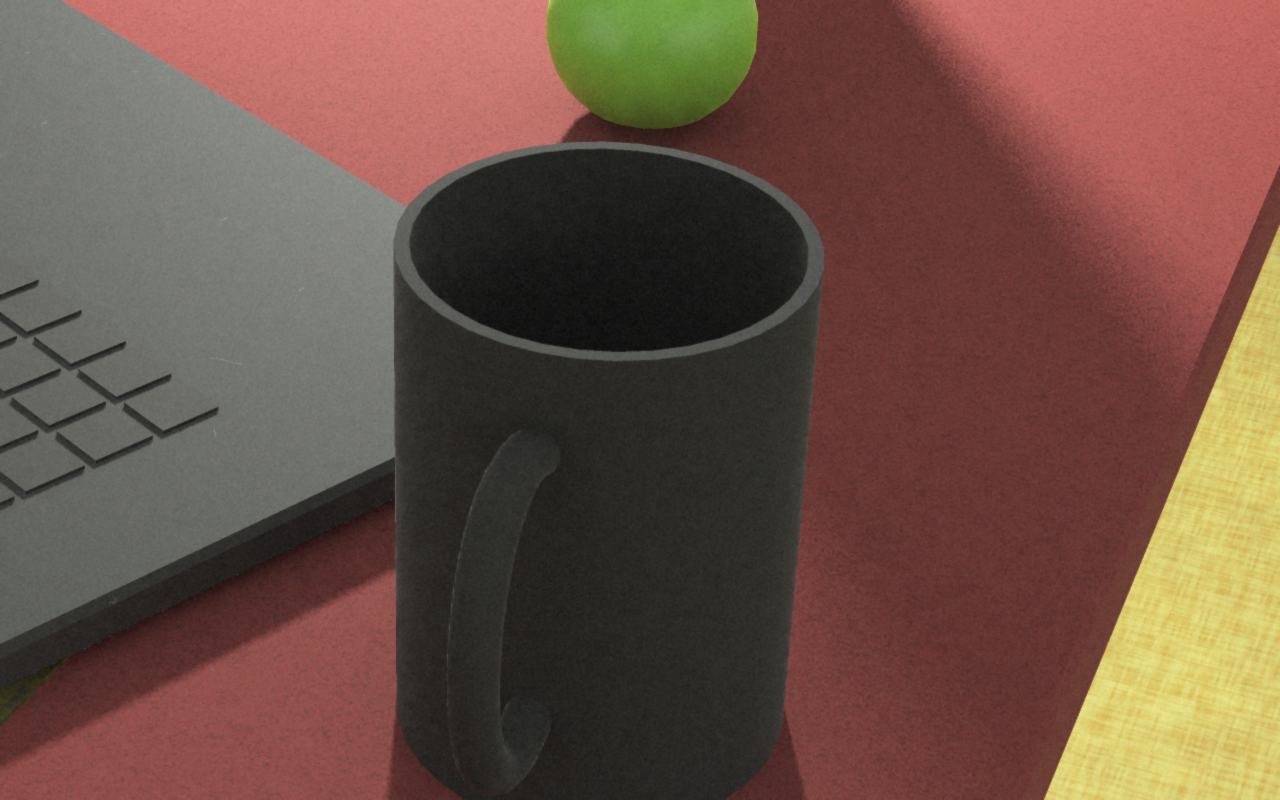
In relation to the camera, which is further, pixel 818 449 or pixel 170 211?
pixel 170 211

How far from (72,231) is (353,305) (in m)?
0.08

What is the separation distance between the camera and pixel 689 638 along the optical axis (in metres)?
0.56

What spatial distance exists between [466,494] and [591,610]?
0.109 ft

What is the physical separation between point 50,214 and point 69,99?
0.215 ft

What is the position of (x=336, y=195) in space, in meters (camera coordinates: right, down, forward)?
(-0.082, -0.055, 0.766)

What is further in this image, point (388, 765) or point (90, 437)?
point (90, 437)

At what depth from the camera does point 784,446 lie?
55.0 centimetres

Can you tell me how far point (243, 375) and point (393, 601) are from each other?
83 mm

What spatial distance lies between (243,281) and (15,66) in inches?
5.49

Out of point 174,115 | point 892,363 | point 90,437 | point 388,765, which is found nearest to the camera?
point 388,765

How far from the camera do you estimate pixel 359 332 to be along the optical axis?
27.93 inches

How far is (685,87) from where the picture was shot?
80.4 centimetres

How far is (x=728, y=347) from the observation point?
52.2 cm

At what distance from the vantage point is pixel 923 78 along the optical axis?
2.848 feet

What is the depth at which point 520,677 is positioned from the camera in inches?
22.05

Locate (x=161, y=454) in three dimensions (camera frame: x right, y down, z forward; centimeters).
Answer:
(-11.1, 1.3, 66.2)

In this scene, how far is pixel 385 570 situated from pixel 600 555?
12.1 cm

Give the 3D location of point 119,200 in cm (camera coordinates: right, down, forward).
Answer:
(-13.9, -5.3, 75.9)

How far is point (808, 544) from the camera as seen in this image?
66.5cm

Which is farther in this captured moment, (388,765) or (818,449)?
(818,449)

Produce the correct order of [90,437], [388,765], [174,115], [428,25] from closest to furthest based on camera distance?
[388,765]
[90,437]
[174,115]
[428,25]

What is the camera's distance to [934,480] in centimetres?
68.9
